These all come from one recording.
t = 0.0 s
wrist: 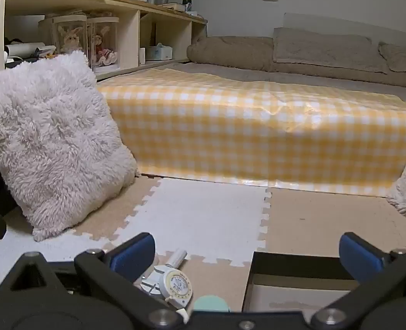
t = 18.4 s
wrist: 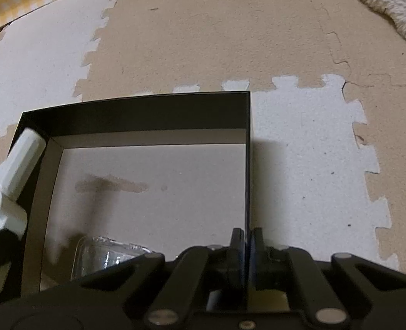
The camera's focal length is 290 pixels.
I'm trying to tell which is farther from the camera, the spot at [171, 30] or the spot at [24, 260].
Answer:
the spot at [171, 30]
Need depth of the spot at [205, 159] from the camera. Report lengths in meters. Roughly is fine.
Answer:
0.23 m
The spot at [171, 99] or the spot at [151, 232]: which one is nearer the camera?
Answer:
the spot at [171, 99]
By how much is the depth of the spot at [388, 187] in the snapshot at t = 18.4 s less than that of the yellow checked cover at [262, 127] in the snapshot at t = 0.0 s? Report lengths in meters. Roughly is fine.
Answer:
0.44 m
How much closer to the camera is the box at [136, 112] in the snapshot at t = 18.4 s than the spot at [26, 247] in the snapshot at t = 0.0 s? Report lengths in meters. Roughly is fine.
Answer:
0.30 m
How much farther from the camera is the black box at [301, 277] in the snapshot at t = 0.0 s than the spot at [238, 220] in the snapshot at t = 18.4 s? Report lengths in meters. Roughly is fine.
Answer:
0.18 m
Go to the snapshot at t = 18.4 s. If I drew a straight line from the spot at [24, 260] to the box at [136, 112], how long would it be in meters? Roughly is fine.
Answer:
0.17 m
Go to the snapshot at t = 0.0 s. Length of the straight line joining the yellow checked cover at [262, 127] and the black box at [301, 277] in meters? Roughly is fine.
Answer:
0.36 m
